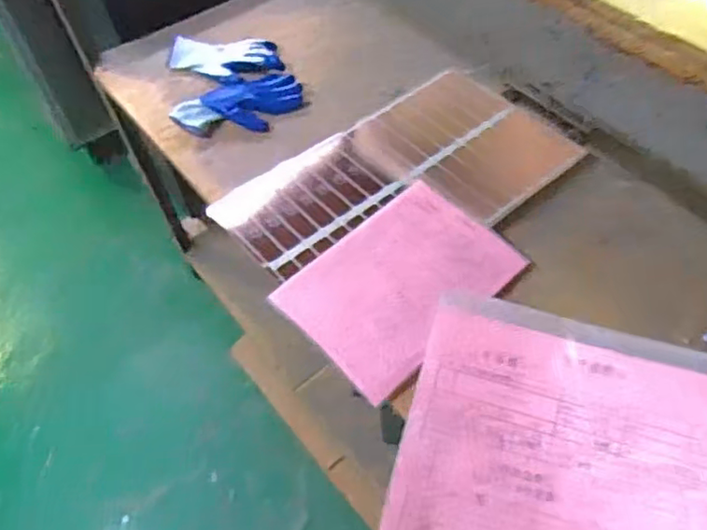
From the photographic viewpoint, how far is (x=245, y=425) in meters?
1.533

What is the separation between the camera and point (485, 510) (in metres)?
0.375

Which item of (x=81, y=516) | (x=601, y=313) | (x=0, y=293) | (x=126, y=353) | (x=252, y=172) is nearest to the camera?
(x=601, y=313)

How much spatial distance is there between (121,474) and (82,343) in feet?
1.369

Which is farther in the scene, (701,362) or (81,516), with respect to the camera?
(81,516)

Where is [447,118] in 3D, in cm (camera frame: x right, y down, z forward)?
(16.2, -25.3, 104.3)

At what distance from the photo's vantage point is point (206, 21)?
1298 mm

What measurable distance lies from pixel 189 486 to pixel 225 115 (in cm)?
89.6

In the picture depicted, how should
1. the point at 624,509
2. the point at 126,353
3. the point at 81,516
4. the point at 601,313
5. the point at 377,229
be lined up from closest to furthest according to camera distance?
the point at 624,509
the point at 601,313
the point at 377,229
the point at 81,516
the point at 126,353

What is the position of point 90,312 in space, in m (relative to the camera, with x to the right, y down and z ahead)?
(-0.756, 0.136, 1.788)

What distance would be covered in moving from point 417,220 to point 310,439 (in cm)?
80.8

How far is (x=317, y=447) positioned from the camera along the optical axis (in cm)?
147.3

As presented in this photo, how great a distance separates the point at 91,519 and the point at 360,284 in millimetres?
1026

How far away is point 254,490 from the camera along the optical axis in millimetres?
1451

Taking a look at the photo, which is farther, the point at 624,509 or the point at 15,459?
the point at 15,459

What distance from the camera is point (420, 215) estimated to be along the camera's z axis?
88.7 cm

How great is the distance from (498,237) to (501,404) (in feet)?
1.670

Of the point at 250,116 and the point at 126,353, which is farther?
the point at 126,353

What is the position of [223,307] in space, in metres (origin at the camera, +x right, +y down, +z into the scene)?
(-0.353, 0.116, 1.681)

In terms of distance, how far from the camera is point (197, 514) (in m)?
1.434

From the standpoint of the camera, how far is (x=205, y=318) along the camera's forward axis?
172.0 centimetres

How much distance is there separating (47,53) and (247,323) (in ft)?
3.033

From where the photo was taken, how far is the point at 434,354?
385 mm
